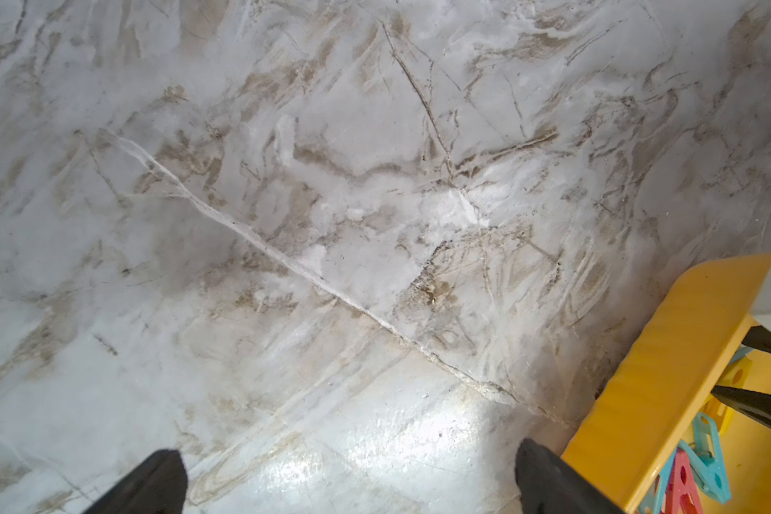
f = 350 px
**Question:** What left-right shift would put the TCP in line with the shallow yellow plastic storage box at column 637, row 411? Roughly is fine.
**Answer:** 17 centimetres to the right

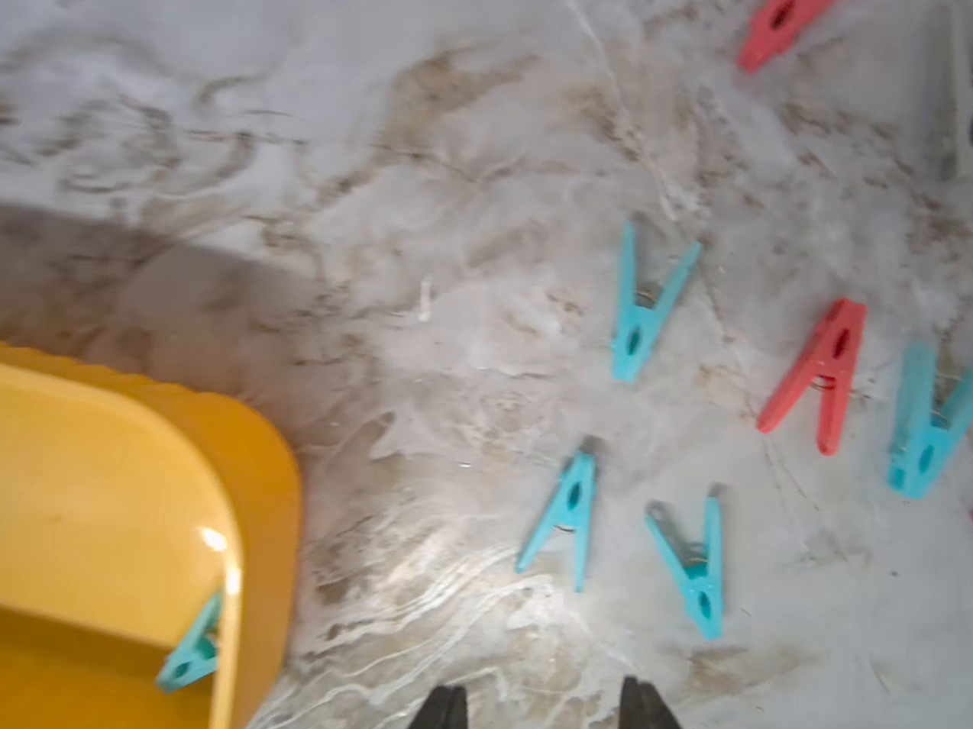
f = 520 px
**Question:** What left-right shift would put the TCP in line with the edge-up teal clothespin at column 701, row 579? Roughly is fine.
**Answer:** 6 centimetres to the right

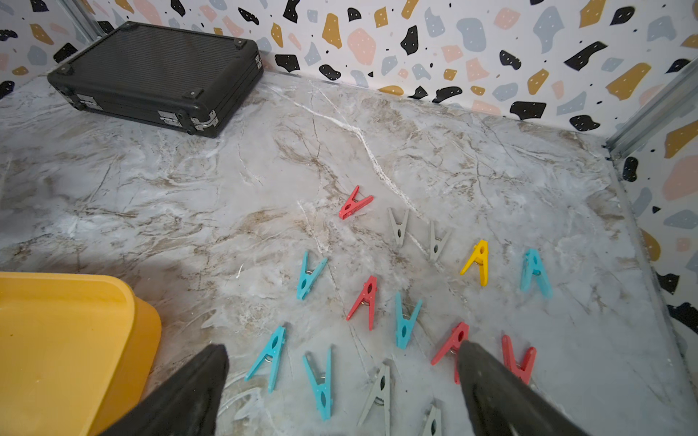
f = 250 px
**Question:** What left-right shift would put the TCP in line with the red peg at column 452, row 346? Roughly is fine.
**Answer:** 11 centimetres to the right

